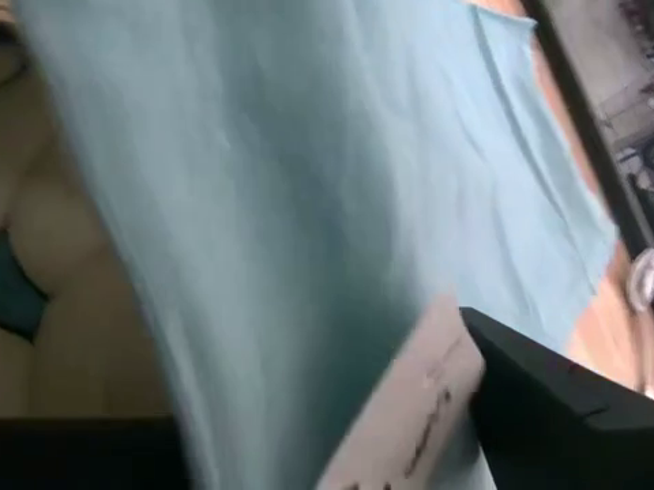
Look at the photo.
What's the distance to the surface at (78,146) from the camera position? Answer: ~0.104 m.
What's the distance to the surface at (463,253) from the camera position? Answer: ~0.219 m.
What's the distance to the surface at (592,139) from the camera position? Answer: ~0.430 m.
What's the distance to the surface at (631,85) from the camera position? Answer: ~4.848 m.
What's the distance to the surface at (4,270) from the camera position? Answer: ~0.091 m.
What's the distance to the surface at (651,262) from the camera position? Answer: ~0.373 m.
